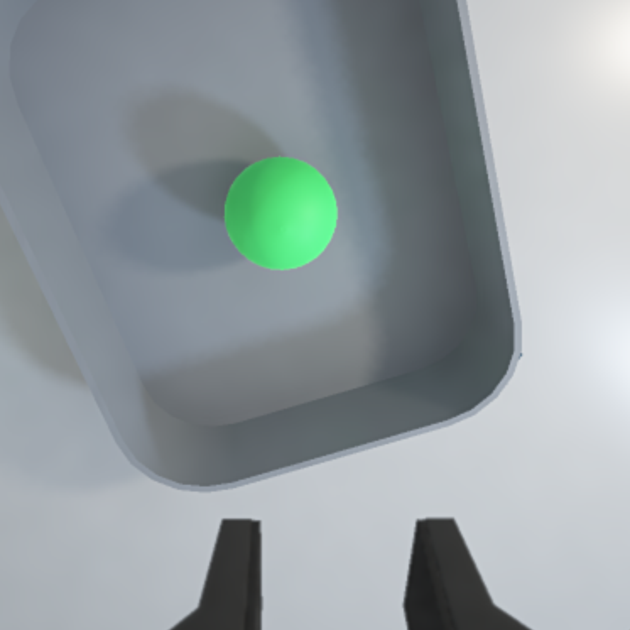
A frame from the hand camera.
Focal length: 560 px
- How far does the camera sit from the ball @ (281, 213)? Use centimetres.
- 25.0 cm.
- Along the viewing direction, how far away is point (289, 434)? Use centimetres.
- 33.7 cm.
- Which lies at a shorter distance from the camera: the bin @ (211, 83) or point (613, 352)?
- The bin @ (211, 83).
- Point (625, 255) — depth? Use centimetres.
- 34.2 cm.
